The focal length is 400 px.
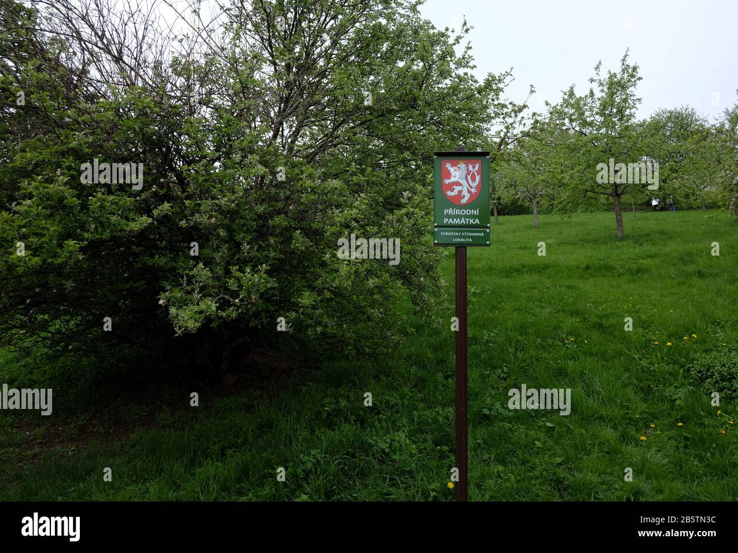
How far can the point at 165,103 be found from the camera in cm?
503

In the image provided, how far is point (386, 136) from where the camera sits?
782 cm

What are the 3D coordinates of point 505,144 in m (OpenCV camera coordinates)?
(2.70, -2.61, 7.88)

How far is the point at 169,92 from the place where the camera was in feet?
18.2

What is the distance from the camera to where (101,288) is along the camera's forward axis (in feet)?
16.9

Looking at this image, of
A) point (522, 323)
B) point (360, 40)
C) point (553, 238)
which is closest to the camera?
point (360, 40)

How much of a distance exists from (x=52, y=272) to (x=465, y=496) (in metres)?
5.15

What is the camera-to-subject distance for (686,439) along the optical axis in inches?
216

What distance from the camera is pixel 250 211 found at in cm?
504

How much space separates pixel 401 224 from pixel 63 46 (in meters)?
5.02

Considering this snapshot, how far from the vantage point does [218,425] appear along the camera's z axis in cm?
597

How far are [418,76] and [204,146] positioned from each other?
14.3 feet

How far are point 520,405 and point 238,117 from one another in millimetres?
6162

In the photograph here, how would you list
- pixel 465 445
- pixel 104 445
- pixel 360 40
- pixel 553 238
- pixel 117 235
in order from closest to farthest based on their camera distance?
pixel 465 445 → pixel 117 235 → pixel 104 445 → pixel 360 40 → pixel 553 238

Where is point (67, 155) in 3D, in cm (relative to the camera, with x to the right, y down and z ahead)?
(-359, -145, 475)

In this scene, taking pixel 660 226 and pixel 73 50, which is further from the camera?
pixel 660 226

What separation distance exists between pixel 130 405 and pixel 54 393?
6.09 feet

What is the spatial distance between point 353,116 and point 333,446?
18.6 ft

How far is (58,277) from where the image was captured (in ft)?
14.9

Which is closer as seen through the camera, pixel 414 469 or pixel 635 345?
pixel 414 469

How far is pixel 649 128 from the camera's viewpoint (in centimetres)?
1947

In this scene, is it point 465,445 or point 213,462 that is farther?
point 213,462

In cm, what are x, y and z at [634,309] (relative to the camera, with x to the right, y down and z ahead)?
(648, 81, 972)
